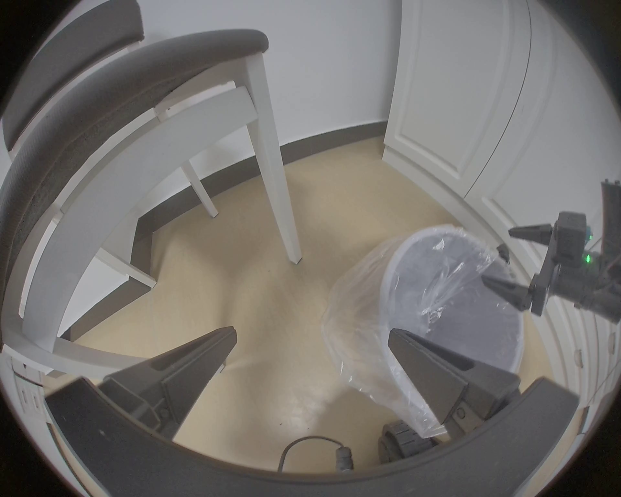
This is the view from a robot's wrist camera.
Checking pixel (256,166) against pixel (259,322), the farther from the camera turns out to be pixel (256,166).
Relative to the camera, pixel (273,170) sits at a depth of 21.3 centimetres.
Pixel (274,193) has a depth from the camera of 24.3 centimetres.
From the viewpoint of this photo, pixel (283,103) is 48.8 centimetres away.
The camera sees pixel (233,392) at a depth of 28.4 centimetres.
